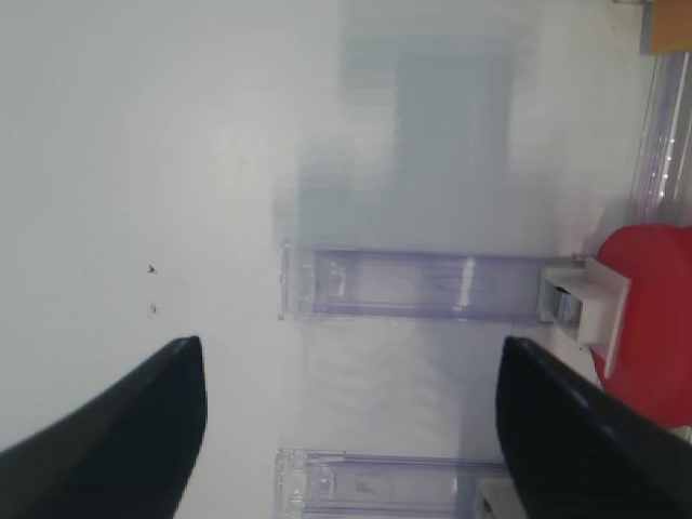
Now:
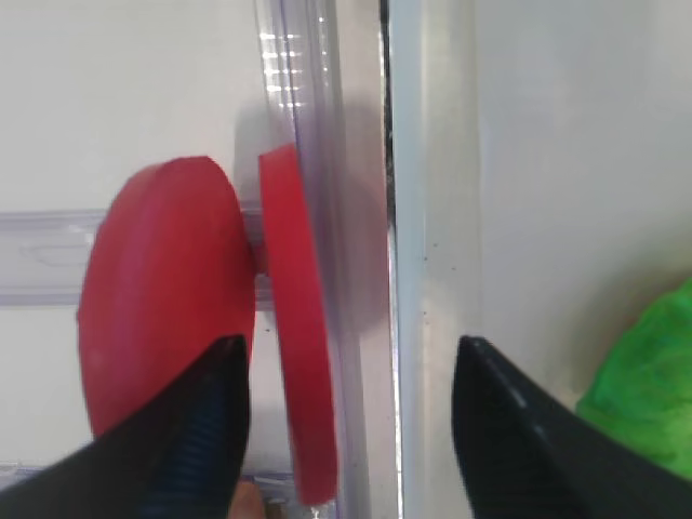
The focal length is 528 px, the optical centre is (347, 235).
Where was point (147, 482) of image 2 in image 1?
on the gripper
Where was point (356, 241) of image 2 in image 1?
hidden
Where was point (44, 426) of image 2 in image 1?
[386, 419]
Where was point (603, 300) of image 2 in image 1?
out of view
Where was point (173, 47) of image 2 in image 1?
[581, 157]
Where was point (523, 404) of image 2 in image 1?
on the gripper
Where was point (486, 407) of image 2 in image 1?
on the gripper
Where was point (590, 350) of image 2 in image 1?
out of view
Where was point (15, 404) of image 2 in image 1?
[369, 400]
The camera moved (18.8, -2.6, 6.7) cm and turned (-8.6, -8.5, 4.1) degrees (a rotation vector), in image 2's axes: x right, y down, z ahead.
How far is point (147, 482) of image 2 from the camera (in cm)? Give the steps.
In image 1: it moves with the camera, so can't triangulate
Depth by eye: about 6.5 cm
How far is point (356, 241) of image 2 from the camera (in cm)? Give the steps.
In image 1: hidden, so can't triangulate
Depth by eye: about 17.0 cm
